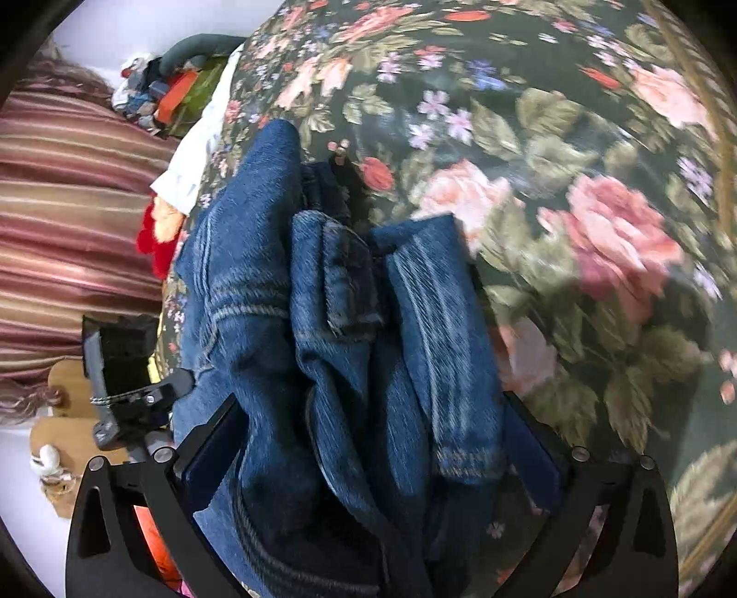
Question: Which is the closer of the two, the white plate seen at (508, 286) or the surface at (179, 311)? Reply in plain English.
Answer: No white plate in view, so I can't say.

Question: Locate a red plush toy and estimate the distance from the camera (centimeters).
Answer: (157, 235), 51.3 centimeters

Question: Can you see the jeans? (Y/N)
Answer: Y

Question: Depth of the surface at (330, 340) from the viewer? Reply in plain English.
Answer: The distance between the lens and the surface at (330, 340) is 9.1 centimeters.

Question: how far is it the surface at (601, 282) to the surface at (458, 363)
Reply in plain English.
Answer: Measured point to point, the surface at (601, 282) and the surface at (458, 363) are 6.1 centimeters apart.

